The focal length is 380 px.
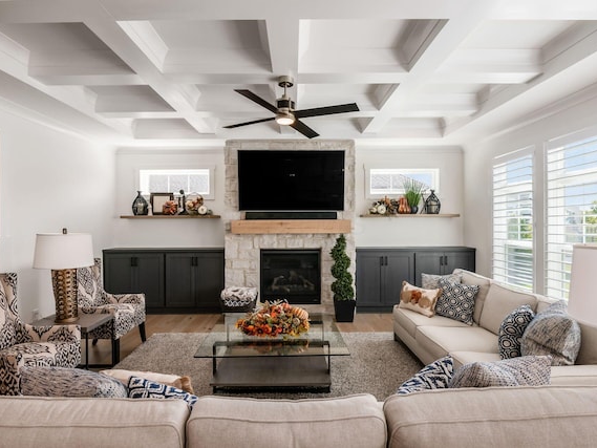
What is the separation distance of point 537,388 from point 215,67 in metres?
2.87

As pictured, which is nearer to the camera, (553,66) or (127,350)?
(553,66)

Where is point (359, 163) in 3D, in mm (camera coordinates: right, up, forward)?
(983, 984, 6073)

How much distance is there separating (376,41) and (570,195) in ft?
7.94

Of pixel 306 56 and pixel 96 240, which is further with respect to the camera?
pixel 96 240

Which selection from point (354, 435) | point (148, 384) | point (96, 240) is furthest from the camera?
point (96, 240)

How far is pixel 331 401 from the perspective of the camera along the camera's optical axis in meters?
1.19

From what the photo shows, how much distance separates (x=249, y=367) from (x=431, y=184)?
14.4 ft

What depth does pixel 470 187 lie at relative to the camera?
5.83 m

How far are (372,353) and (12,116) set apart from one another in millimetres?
4398

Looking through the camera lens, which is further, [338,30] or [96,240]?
[96,240]

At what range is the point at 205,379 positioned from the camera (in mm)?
3195

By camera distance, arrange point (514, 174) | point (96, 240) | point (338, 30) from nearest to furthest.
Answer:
1. point (338, 30)
2. point (514, 174)
3. point (96, 240)

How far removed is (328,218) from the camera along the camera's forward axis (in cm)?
552

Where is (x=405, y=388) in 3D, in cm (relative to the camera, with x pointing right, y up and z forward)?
(41, -63, 144)

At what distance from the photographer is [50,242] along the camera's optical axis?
3.11 metres

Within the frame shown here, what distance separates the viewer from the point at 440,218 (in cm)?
609

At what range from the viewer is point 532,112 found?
4.08 m

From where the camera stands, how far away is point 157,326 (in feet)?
16.2

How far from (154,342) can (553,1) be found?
449 cm

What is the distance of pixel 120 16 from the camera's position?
219cm

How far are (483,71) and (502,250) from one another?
2723 mm

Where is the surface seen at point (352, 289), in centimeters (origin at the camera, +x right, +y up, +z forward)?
(74, -90, 517)
